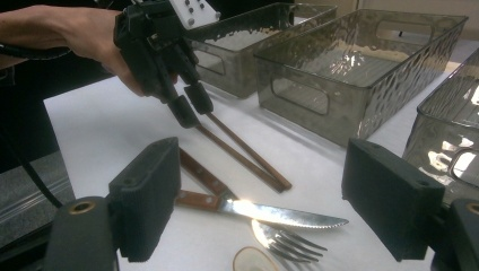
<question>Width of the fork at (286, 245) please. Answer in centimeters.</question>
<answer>2.1 centimeters</answer>
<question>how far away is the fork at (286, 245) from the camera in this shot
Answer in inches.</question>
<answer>7.6 inches</answer>
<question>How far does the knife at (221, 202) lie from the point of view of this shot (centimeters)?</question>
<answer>22.3 centimeters</answer>
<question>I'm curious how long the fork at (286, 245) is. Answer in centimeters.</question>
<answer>5.6 centimeters</answer>
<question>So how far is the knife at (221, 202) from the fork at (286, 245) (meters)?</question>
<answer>0.066 meters</answer>
